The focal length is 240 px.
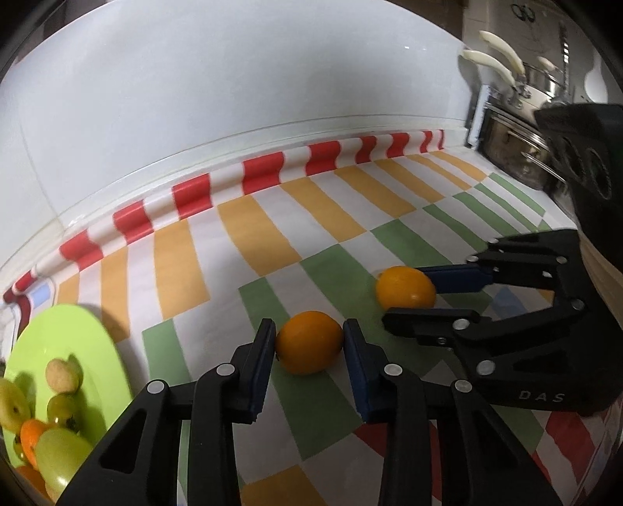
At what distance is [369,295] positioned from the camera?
0.156 m

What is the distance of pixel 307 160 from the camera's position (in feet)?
0.804

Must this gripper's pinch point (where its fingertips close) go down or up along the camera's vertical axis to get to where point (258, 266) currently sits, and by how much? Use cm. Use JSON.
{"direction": "up", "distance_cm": 3.4}

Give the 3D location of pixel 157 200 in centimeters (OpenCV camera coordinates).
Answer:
(-13.7, -5.8, 18.0)

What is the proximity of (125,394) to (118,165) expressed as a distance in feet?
0.635

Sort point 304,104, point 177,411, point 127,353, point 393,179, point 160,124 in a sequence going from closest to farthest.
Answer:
point 177,411 → point 127,353 → point 160,124 → point 304,104 → point 393,179

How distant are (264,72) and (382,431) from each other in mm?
296

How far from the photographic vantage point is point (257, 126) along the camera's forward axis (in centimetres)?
21.5

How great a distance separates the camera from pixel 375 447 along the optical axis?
0.092m

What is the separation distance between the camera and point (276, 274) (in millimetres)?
168

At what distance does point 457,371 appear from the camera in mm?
116

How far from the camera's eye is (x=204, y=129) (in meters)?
0.187

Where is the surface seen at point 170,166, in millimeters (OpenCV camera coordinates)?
(-134, -95, 190)

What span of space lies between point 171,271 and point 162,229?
6.4 centimetres

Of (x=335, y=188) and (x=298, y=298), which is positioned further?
(x=335, y=188)

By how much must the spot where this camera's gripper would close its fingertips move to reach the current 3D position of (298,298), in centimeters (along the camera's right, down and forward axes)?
(-0.6, -1.3, 2.4)

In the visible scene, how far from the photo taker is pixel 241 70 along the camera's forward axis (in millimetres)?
163

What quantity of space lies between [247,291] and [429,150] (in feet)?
1.267

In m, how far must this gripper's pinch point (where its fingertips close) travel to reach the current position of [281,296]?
0.034

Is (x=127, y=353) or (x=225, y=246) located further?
(x=225, y=246)

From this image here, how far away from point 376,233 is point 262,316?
118mm

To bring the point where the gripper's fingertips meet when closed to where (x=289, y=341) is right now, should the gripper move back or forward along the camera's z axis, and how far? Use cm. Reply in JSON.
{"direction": "back", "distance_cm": 2.4}

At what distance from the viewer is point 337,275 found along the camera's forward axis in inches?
6.61

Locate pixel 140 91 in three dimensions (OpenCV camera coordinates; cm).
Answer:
(-14.4, -14.8, 12.5)

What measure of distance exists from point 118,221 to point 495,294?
0.335 meters

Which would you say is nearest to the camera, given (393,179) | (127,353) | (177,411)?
(177,411)

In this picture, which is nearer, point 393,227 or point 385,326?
point 385,326
